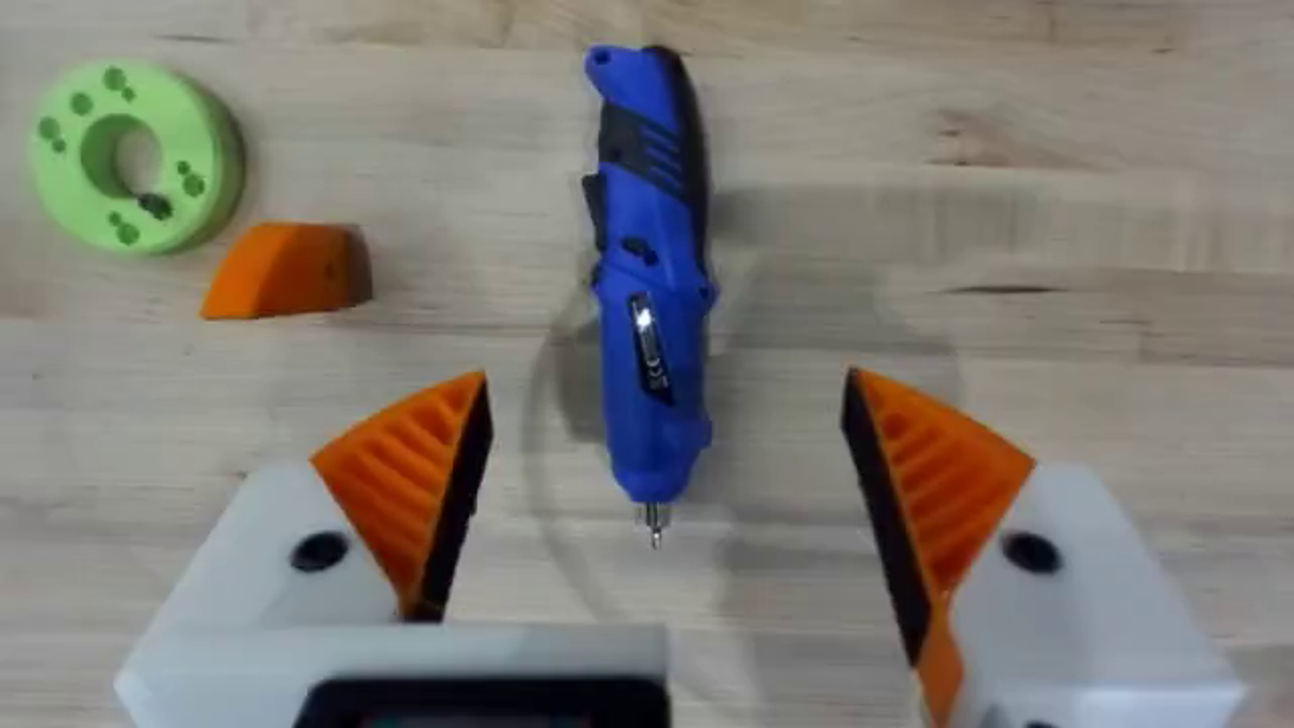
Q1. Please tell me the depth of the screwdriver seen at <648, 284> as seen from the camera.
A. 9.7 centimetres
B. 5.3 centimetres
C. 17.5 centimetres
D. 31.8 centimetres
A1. D. 31.8 centimetres

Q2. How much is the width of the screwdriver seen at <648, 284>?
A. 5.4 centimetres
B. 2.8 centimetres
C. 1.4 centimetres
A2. A. 5.4 centimetres

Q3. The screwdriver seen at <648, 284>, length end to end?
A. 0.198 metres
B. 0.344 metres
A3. A. 0.198 metres

